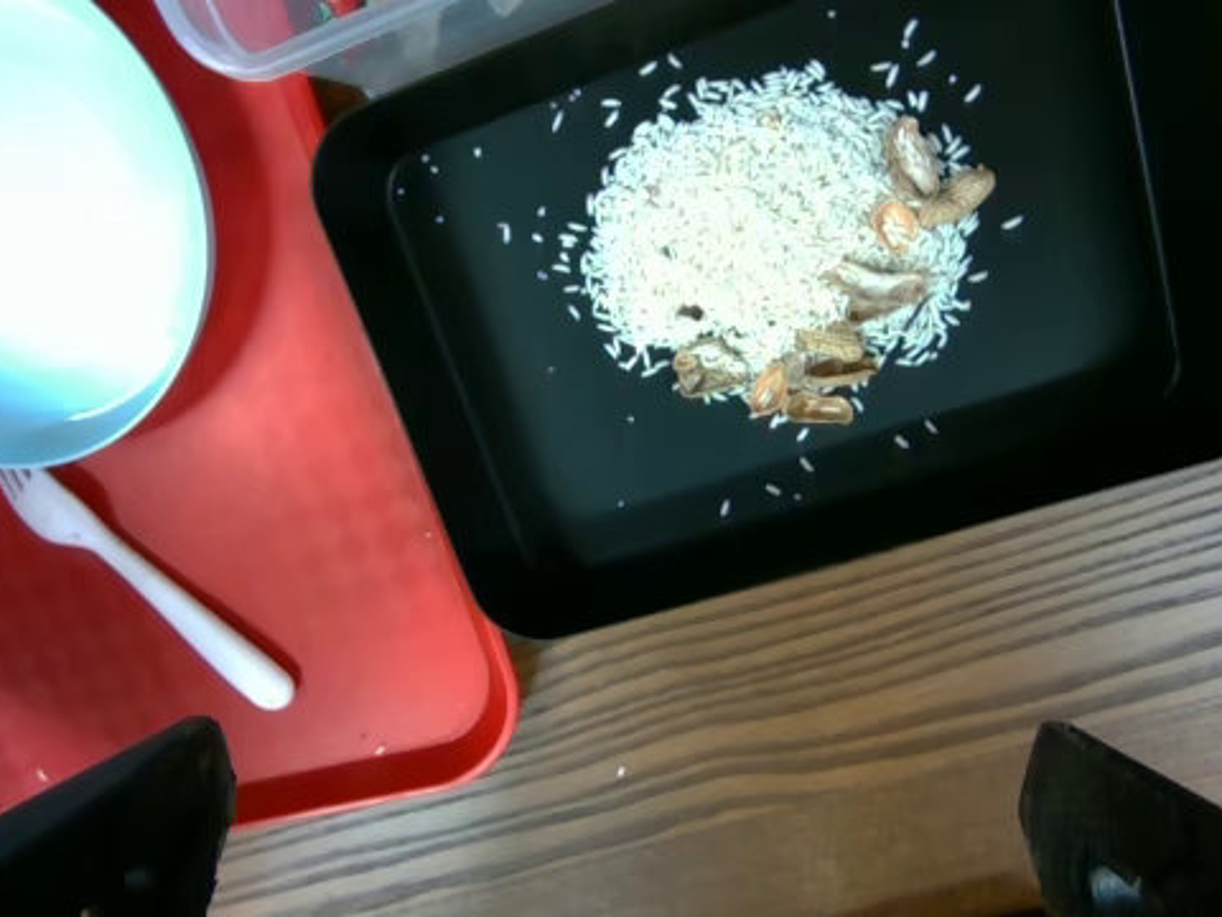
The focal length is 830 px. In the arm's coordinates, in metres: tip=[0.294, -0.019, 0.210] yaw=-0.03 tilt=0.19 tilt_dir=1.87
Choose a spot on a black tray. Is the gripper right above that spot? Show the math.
Black tray: at (1111, 373)
Spot straight below the gripper: (666, 408)
Gap right in the image ≈ 0.155 m
Gap up in the image ≈ 0.017 m
Image right, in the arm's axes = (cos(yaw), sin(yaw)) = (cos(-0.03), sin(-0.03)) = (1.000, -0.030)
Image up, in the arm's axes = (-sin(yaw), cos(yaw)) = (0.030, 1.000)
Move = gap right × image right + gap up × image up = 0.155 × (1.000, -0.030) + 0.017 × (0.030, 1.000) = (0.156, 0.012) m
Target = tip + move = (0.294, -0.019) + (0.156, 0.012) = (0.450, -0.007) m
Distance to move = √(0.156² + 0.012²) = 0.156 m
Lined up (within 0.02 m)? 0.156 ≥ 0.02, so no
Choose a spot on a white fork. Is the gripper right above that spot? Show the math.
White fork: at (59, 518)
Spot straight below the gripper: (666, 408)
Gap right in the image ≈ -0.246 m
Gap up in the image ≈ -0.048 m
Image right, in the arm's axes = (cos(yaw), sin(yaw)) = (cos(-0.03), sin(-0.03)) = (1.000, -0.030)
Image up, in the arm's axes = (-sin(yaw), cos(yaw)) = (0.030, 1.000)
Move = gap right × image right + gap up × image up = -0.246 × (1.000, -0.030) + (-0.048) × (0.030, 1.000) = (-0.247, -0.041) m
Target = tip + move = (0.294, -0.019) + (-0.247, -0.041) = (0.047, -0.060) m
Distance to move = √((-0.247)² + (-0.041)²) = 0.250 m
Lined up (within 0.02 m)? 0.250 ≥ 0.02, so no
